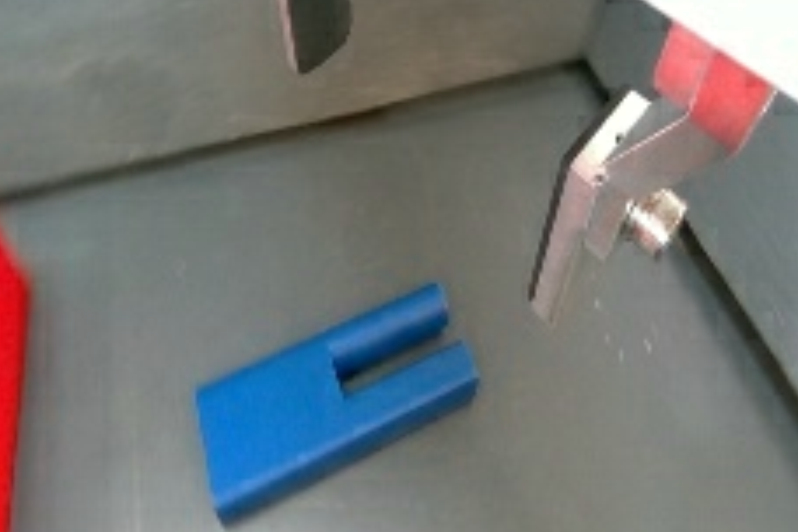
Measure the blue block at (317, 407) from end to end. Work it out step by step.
True span ≈ 9.6 cm
Opposite edges: (207, 458), (459, 343)
Span in the image = √((459 − 207)² + (458 − 343)²) = 277 px
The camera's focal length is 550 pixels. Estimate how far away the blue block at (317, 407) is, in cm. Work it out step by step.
Distance from the camera = focal length × true span / span in the image = 550 × 9.6 / 277 = 19.1 cm
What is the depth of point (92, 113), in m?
0.250
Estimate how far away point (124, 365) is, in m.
0.218
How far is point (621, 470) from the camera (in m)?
0.207
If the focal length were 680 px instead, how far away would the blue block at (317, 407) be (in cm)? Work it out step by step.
Distance from the camera = focal length × true span / span in the image = 680 × 9.6 / 277 = 23.6 cm
